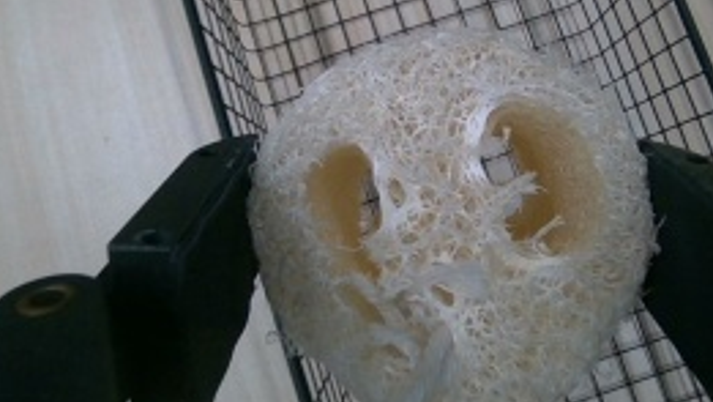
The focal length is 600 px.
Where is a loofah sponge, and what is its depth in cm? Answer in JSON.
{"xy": [452, 272], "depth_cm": 7.7}
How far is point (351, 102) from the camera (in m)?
0.084
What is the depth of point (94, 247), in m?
0.251
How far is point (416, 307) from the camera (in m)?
0.078
